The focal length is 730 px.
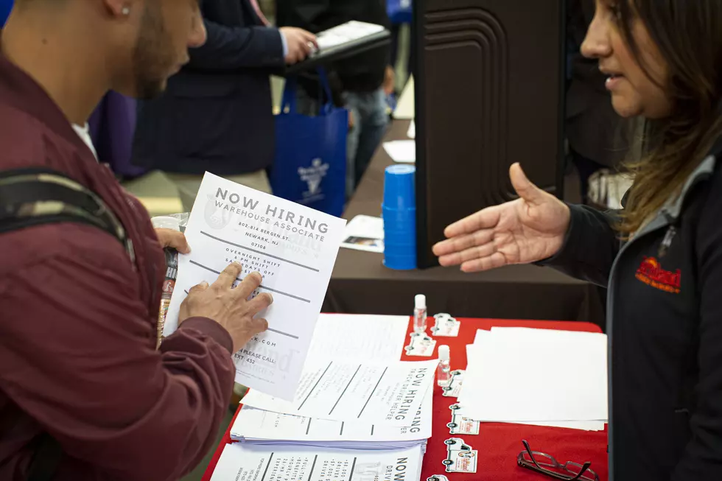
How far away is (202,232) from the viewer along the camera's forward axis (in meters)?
1.07

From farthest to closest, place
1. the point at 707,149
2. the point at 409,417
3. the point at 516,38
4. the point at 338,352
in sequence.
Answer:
the point at 516,38, the point at 338,352, the point at 409,417, the point at 707,149

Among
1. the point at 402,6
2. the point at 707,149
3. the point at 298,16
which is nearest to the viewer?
the point at 707,149

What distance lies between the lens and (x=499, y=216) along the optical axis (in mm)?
1392

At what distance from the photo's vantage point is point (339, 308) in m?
1.85

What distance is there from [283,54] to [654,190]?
4.76 ft

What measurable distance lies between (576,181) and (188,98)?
1451 mm

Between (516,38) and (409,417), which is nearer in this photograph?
(409,417)

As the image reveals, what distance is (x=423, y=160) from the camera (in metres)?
1.81

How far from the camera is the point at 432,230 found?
1865 millimetres

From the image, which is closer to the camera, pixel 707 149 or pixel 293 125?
pixel 707 149

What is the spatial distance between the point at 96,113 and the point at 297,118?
2.20m

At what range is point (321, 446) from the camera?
1.17 metres

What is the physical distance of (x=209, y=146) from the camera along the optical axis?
2248mm

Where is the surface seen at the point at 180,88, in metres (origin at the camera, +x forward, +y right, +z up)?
(2.19, -0.54, 0.45)

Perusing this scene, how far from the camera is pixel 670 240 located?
3.12 ft

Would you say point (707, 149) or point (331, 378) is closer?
point (707, 149)

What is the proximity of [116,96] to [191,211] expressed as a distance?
3.46 meters

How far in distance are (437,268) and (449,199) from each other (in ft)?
0.60

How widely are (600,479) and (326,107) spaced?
191cm

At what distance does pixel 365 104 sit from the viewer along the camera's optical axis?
373 cm

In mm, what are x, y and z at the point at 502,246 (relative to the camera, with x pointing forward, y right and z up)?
(1396, 271, -11)

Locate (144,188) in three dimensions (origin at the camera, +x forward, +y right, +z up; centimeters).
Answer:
(489, -145, 34)
